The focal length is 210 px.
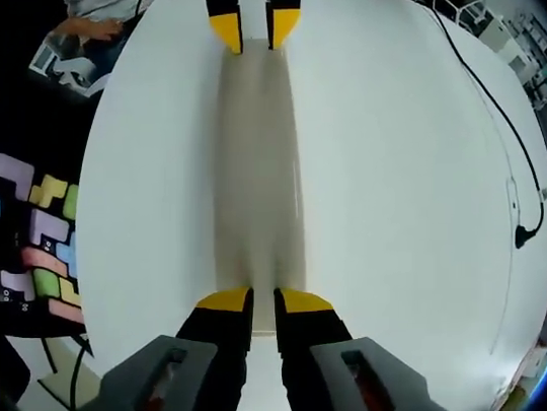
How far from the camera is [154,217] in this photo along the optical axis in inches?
5.99

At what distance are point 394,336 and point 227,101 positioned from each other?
0.790 feet

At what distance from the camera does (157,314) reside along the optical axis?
0.462 ft

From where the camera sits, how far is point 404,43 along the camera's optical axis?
0.644 feet

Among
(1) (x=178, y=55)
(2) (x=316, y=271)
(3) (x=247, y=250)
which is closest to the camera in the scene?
(3) (x=247, y=250)

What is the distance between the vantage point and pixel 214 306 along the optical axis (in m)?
0.084

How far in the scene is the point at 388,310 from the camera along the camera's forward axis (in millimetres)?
148

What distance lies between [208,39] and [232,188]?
19.3cm

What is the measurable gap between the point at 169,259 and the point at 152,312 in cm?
5.2

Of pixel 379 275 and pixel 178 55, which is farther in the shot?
pixel 178 55

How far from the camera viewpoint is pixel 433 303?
14.9cm

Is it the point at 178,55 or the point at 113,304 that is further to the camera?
the point at 178,55

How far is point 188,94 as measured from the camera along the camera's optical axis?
0.555 ft

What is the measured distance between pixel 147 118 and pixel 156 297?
0.530 feet

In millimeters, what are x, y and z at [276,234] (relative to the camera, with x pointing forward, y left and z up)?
(126, -2, -17)

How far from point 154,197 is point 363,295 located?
0.609 feet

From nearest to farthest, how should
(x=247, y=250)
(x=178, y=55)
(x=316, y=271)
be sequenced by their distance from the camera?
(x=247, y=250), (x=316, y=271), (x=178, y=55)

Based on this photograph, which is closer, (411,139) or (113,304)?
(113,304)

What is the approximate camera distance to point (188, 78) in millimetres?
172

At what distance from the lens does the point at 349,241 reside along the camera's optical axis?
0.155m

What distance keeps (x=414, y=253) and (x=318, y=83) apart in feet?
0.584

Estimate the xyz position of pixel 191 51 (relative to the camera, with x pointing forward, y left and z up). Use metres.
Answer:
(0.179, 0.090, 0.170)

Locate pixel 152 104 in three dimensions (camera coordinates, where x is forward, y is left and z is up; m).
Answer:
(0.167, 0.118, 0.098)
